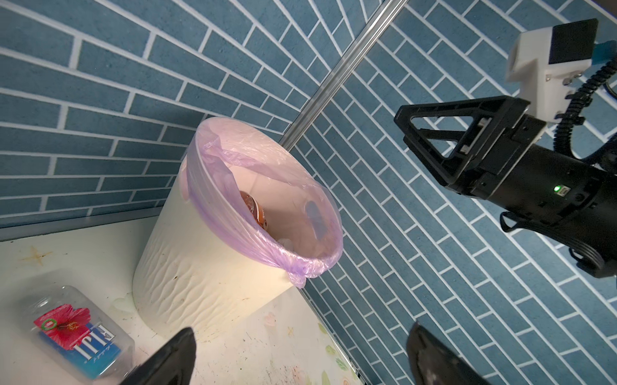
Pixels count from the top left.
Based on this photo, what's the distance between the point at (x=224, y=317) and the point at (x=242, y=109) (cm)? 38.5 centimeters.
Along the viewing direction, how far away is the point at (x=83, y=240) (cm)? 37.9 centimeters.
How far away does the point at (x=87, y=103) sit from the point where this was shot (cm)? 28.0 centimeters.
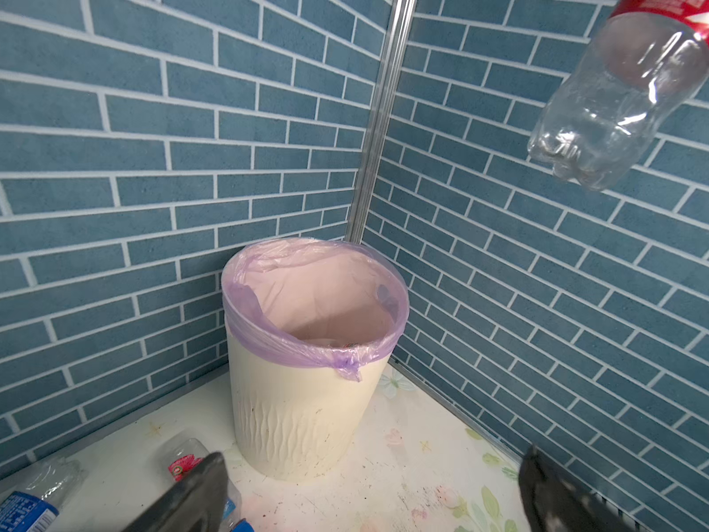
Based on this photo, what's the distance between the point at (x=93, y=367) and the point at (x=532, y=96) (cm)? 80.1 centimeters.
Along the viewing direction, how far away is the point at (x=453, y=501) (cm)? 50.1 centimeters.
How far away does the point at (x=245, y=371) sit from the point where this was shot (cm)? 38.0 centimeters.
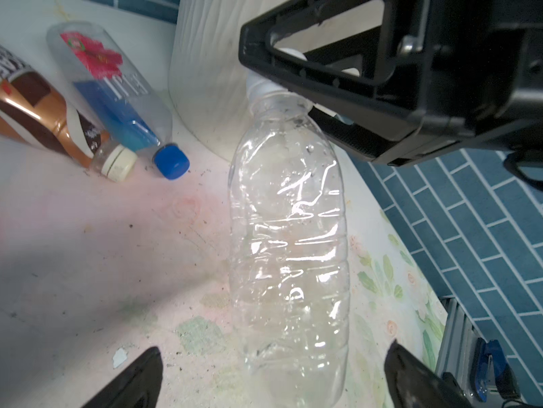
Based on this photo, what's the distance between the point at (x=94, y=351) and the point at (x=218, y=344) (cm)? 10.0 centimeters.
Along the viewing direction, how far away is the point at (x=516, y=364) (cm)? 49.6 centimeters.
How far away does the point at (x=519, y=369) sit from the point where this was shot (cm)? 49.4 centimeters.
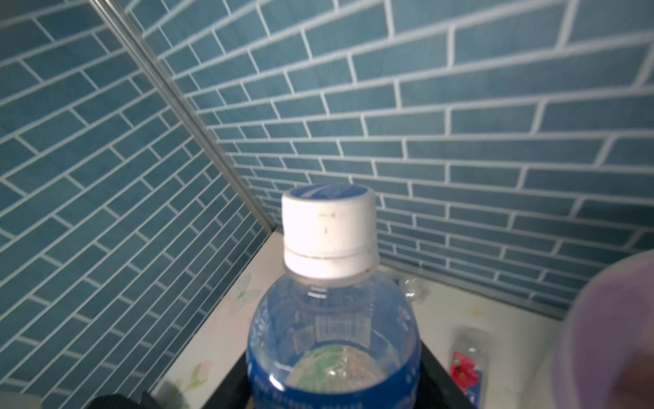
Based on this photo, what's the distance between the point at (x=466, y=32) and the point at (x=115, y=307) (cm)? 82.9 centimeters.
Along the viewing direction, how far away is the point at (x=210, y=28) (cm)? 39.5 centimeters.
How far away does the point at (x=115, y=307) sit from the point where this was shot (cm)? 55.5 centimeters.
